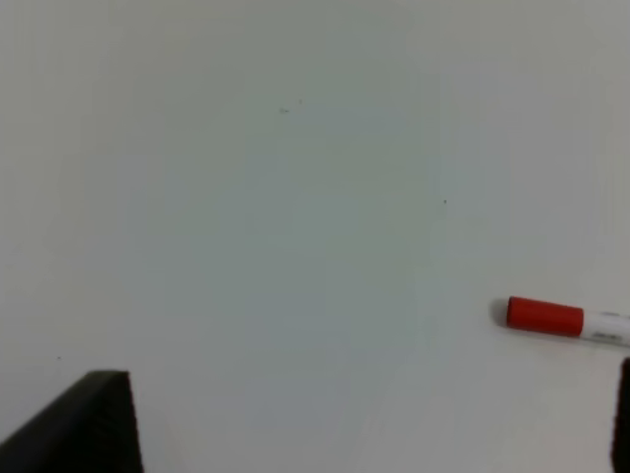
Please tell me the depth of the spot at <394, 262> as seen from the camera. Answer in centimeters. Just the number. 44
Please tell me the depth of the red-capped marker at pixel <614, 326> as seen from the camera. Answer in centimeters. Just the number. 41
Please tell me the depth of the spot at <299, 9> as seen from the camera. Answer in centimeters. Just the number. 58
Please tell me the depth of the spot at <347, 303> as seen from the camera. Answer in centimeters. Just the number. 42
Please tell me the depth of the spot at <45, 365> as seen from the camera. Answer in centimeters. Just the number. 39
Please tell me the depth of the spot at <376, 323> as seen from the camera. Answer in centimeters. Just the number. 41
